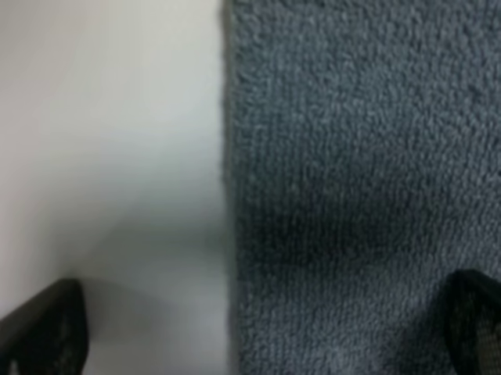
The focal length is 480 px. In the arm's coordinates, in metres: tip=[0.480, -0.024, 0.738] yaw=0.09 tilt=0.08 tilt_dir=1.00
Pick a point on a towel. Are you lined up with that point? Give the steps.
Towel: pixel (352, 180)
Going straight down, the gripper lands at: (262, 306)
Error right in the image ~ 0.019 m
Error up in the image ~ 0.035 m
Image right, in the arm's axes = (cos(yaw), sin(yaw)) = (cos(0.09), sin(0.09)) = (0.996, 0.090)
Image up, in the arm's axes = (-sin(yaw), cos(yaw)) = (-0.090, 0.996)
Move = error right * image right + error up * image up = 0.019 * (0.996, 0.090) + 0.035 * (-0.090, 0.996) = (0.016, 0.037) m
New position = tip + move = (0.480, -0.024) + (0.016, 0.037) = (0.496, 0.013) m
Distance to move = sqrt(0.016**2 + 0.037**2) = 0.040 m
Lined up (within 0.02 m)? 0.040 >= 0.02, so no
